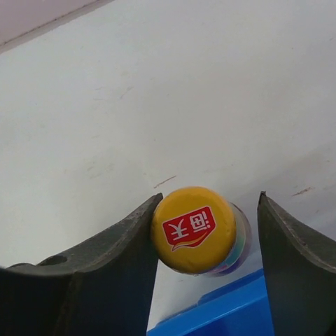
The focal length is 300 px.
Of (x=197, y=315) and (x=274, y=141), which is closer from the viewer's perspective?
(x=197, y=315)

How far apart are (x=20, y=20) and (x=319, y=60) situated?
0.394m

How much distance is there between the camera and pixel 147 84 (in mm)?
353

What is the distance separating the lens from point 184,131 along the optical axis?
328 millimetres

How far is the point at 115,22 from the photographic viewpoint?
0.385 m

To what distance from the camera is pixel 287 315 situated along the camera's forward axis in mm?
82

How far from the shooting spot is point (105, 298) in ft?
0.224

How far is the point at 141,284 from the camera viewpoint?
100 millimetres

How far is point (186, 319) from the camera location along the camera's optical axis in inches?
8.00

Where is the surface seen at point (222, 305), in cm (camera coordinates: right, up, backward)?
(3.7, -9.3, -20.0)

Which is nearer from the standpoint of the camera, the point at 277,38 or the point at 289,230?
the point at 289,230

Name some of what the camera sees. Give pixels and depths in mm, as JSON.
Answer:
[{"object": "slim orange-capped bottle", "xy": [194, 227], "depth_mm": 113}]

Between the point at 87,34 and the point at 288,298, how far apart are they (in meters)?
0.390

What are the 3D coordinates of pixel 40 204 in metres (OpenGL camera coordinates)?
(-0.134, -0.039, -0.343)

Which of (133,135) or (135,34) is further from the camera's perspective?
(135,34)

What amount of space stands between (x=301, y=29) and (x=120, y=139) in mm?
242

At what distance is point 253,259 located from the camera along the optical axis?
10.96 inches

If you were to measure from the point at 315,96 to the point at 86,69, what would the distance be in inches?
10.49
